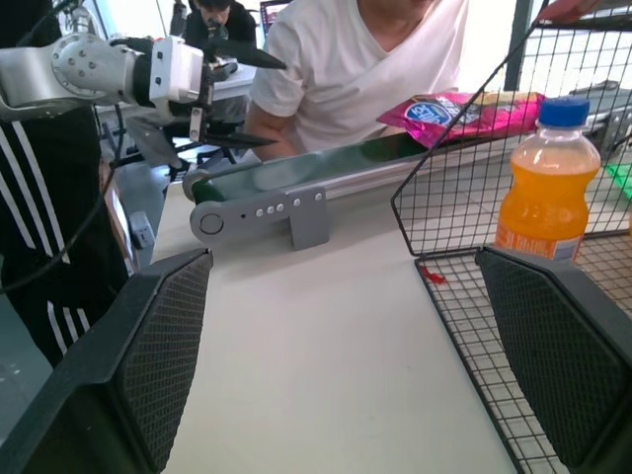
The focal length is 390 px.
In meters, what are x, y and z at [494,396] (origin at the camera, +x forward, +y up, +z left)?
(0.257, -0.106, -0.121)

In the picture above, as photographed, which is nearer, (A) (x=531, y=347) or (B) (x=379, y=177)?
(A) (x=531, y=347)

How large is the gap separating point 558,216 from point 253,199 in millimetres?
263

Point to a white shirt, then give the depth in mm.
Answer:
(370, 55), 784 mm

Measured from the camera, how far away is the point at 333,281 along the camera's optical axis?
0.380 meters

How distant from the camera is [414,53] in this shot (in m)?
0.800

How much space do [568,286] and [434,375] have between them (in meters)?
0.229

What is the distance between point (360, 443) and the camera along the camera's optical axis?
0.786ft

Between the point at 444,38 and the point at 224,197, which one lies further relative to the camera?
the point at 444,38

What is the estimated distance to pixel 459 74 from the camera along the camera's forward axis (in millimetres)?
873

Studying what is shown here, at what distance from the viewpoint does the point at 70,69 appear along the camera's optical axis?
1.142 ft

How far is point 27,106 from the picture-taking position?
359mm

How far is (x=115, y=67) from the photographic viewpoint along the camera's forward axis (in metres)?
0.350

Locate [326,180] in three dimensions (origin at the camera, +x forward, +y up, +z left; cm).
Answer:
(42.0, 6.1, -1.5)

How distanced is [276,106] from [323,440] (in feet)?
2.205

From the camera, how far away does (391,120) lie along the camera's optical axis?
489 mm

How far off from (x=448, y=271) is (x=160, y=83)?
31.4 centimetres

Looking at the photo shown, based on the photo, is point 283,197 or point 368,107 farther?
point 368,107
